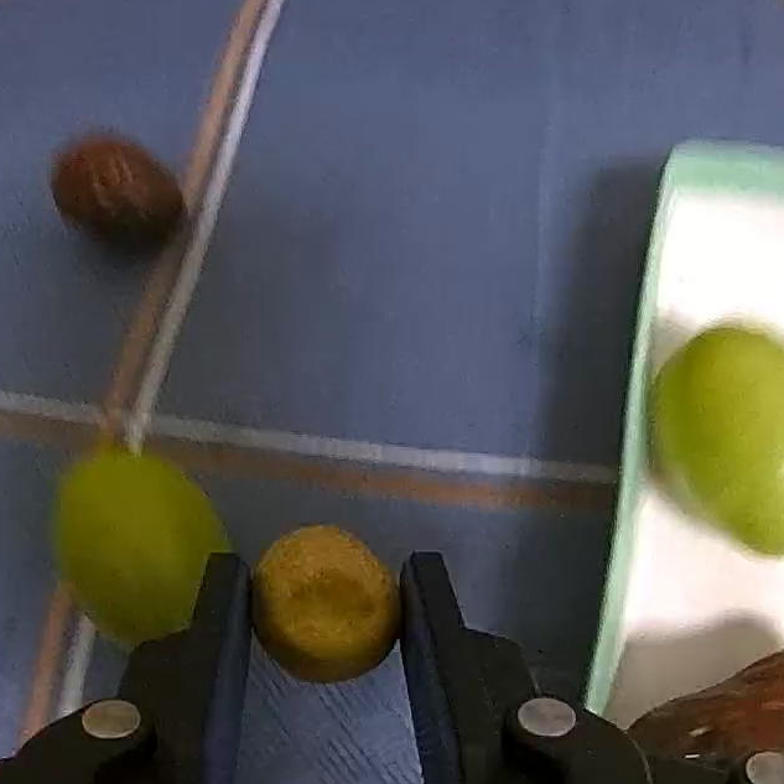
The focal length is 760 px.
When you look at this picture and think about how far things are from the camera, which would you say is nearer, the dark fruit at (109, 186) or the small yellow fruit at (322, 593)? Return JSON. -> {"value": "small yellow fruit"}
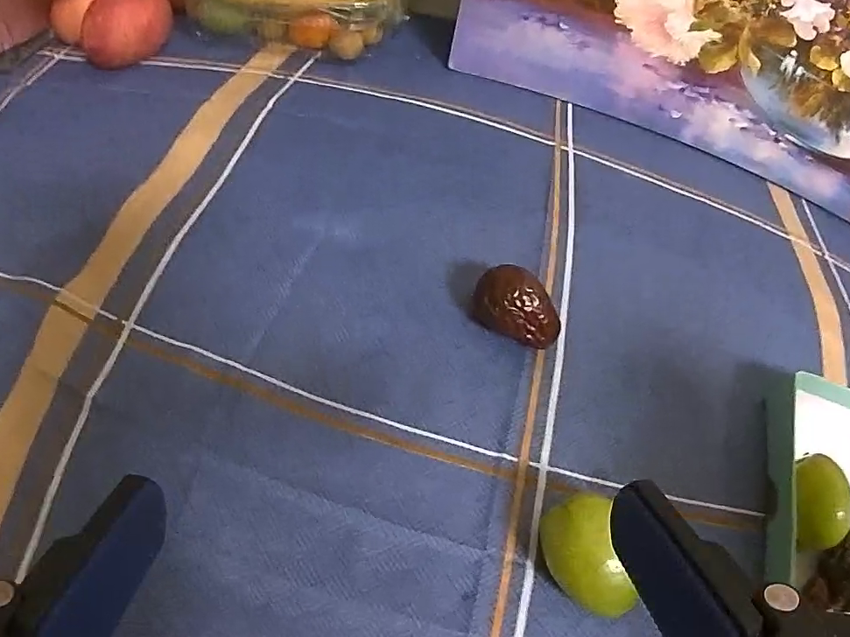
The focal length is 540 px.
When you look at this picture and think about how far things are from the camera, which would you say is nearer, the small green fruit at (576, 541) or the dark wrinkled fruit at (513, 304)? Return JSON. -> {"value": "small green fruit"}
